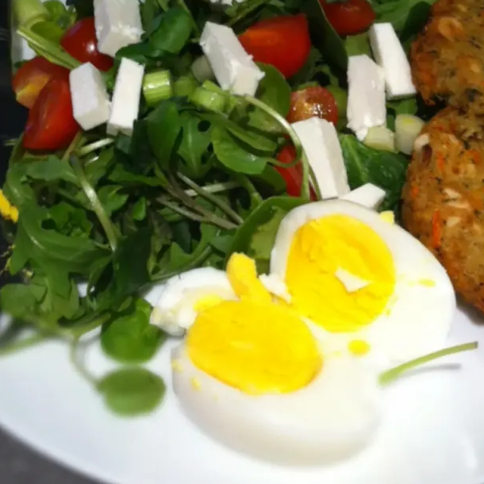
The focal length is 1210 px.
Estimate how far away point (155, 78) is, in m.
0.427
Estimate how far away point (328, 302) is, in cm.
38.4
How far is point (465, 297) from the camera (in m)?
0.393
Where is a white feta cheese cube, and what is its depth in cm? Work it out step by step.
Position in the image: (364, 94)
Edge pixels: (363, 55), (364, 139)
Size in the image = √((364 - 363)² + (139 - 55)²) = 84 px
True size ≈ 3.0 cm
Depth = focal length × true size / size in the image = 1210 × 3.0 / 84 = 43.2 cm
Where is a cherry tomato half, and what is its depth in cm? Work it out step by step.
Position in the image: (51, 118)
Edge pixels: (41, 148), (63, 79)
Size in the image = √((63 - 41)² + (148 - 79)²) = 72 px
True size ≈ 2.5 cm
Depth = focal length × true size / size in the image = 1210 × 2.5 / 72 = 42.0 cm
